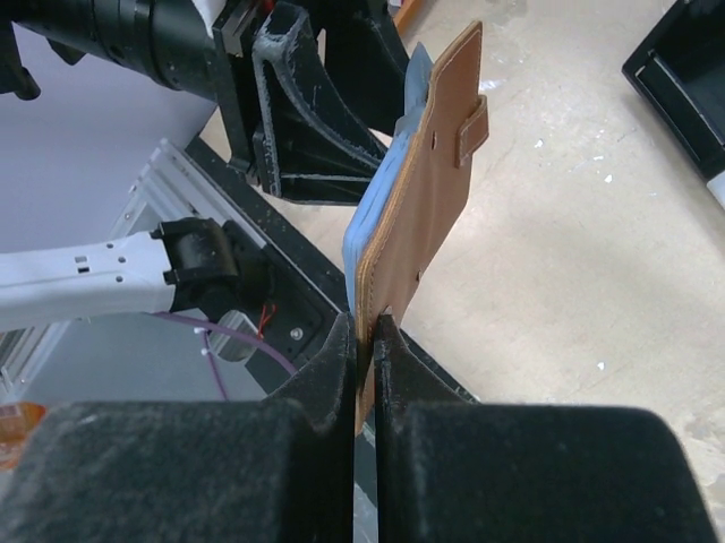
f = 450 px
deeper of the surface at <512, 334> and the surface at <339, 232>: surface at <339, 232>
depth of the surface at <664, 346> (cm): 35.9
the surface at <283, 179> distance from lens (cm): 21.4
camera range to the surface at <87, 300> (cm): 36.1
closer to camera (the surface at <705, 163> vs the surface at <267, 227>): surface at <705, 163>
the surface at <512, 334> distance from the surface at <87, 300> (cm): 36.9
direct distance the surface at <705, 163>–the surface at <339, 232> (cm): 34.1
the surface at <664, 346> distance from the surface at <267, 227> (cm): 43.6
